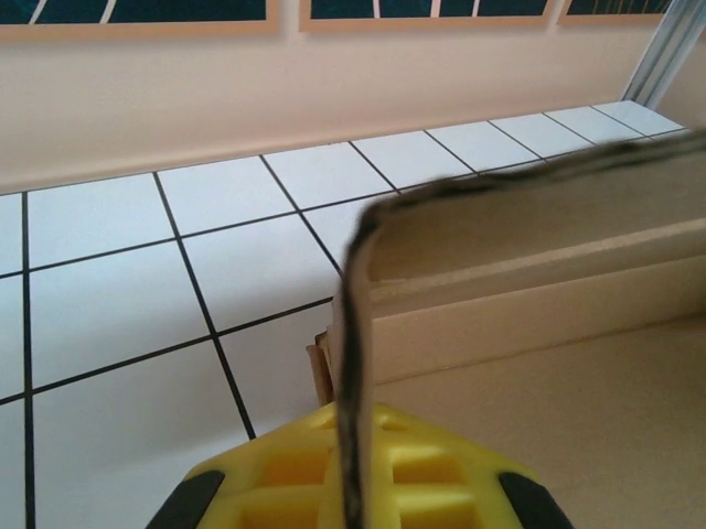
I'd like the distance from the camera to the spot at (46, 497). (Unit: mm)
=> 198 mm.
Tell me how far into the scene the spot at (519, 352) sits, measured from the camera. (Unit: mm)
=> The spot at (519, 352) sits about 258 mm away.
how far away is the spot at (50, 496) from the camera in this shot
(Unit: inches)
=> It's roughly 7.8 in from the lens.
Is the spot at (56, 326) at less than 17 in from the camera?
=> Yes.
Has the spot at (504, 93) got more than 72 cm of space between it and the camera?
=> No.
